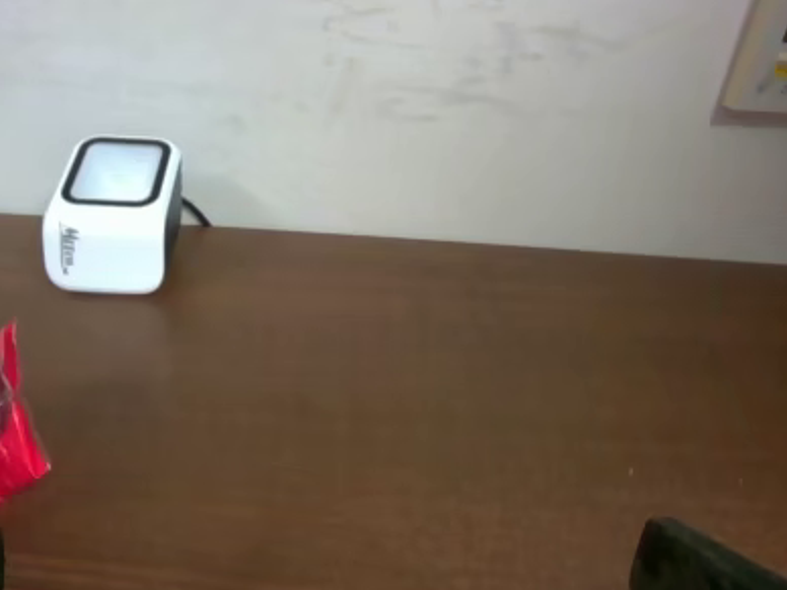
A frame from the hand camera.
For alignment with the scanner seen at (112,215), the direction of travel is left.
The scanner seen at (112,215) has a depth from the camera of 479 mm.
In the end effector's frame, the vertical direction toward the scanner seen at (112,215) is down.
